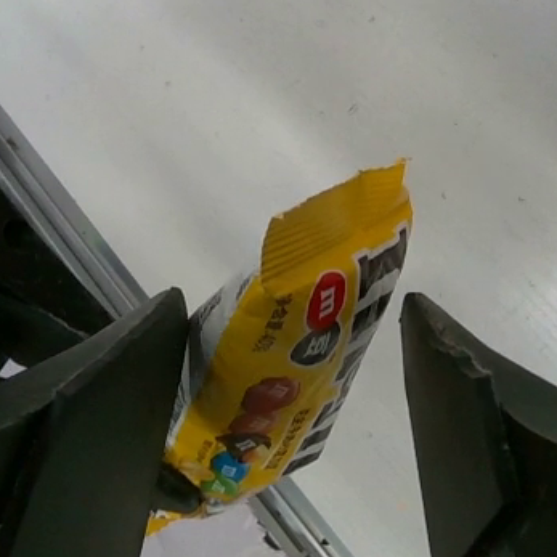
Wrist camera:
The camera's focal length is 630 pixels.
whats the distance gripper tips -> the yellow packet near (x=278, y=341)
~2.0 cm.
